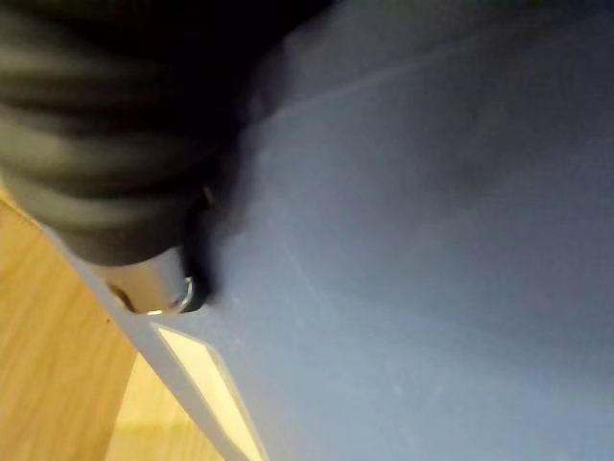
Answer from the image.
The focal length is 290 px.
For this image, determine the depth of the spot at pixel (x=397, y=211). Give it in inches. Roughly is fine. 3 inches or so.
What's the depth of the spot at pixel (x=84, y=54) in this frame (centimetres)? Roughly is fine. The spot at pixel (x=84, y=54) sits about 5 centimetres away.
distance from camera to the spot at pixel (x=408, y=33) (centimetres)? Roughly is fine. Approximately 7 centimetres.
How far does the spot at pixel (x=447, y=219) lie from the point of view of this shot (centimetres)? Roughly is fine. It's 8 centimetres away.
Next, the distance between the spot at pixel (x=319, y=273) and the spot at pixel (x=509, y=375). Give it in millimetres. My estimate is 66 millimetres.
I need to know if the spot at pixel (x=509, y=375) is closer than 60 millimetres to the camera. nope
